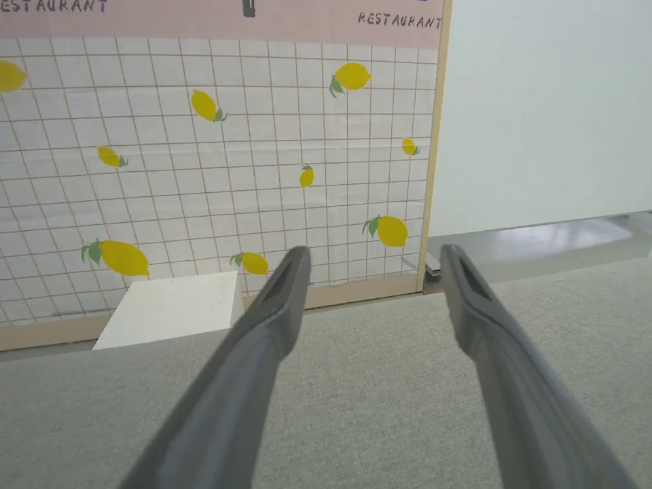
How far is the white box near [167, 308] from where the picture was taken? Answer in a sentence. Relative to the camera, the white box near [167, 308] sits at a depth of 0.692 m.
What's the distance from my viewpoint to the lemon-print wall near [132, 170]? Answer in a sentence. The range from the camera to the lemon-print wall near [132, 170] is 0.668 m.
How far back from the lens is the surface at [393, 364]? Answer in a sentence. Seen from the camera, the surface at [393, 364] lies at a depth of 0.244 m.
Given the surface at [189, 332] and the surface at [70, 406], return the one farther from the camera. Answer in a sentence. Depth comparison of the surface at [189, 332] and the surface at [70, 406]: the farther is the surface at [189, 332].
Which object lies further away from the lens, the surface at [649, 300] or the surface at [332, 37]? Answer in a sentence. Of the surface at [649, 300] and the surface at [332, 37], the one farther from the camera is the surface at [332, 37].
